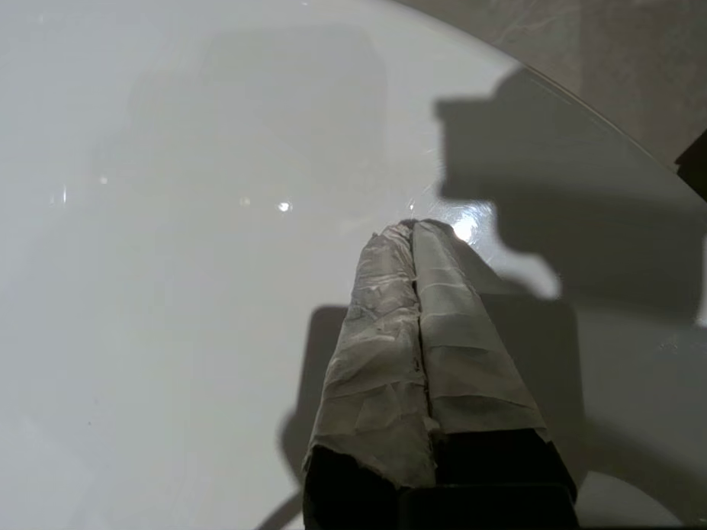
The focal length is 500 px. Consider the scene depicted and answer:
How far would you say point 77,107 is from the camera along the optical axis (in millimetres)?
177

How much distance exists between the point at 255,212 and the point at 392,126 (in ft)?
0.18

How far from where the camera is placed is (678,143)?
0.49 metres

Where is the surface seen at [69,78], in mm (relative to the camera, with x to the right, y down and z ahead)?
(-100, -66, 175)

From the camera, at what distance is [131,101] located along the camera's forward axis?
17.1 cm

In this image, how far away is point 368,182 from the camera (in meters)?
0.15

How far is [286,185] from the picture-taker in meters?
0.16

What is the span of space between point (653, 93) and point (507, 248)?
461mm

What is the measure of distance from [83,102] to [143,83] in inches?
1.01

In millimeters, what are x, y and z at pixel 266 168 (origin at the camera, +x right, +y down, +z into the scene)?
(-29, -32, 164)

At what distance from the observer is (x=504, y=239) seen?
14.6cm

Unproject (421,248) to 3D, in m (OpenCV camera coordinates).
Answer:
(0.018, -0.004, 0.127)

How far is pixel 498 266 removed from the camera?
0.15 m

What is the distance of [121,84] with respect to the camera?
170mm

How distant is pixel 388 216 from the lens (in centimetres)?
15.3

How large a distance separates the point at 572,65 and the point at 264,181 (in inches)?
18.17

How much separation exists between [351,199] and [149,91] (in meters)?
0.08
